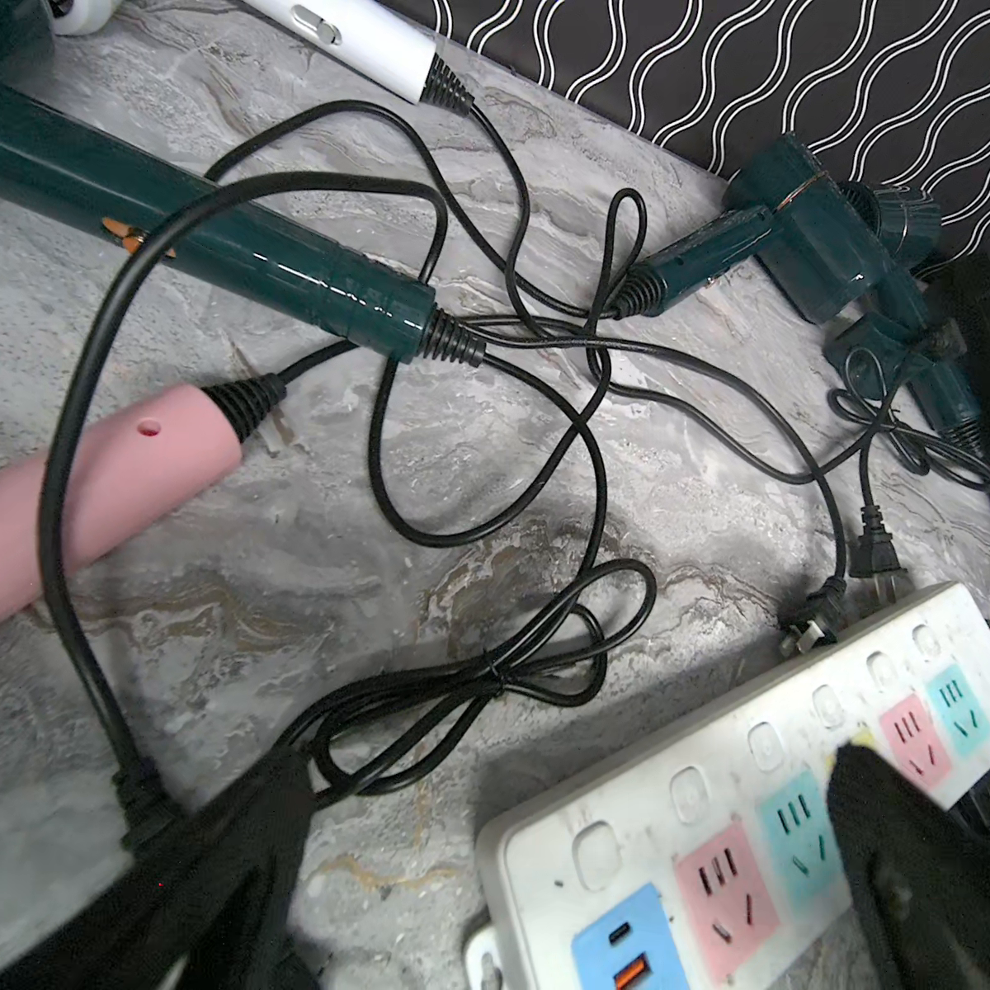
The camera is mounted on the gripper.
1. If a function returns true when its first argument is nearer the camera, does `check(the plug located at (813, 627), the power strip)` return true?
no
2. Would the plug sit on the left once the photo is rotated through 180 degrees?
yes
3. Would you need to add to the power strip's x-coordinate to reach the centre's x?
no
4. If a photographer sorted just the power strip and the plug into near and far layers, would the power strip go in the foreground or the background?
the foreground
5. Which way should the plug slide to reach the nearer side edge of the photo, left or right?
right
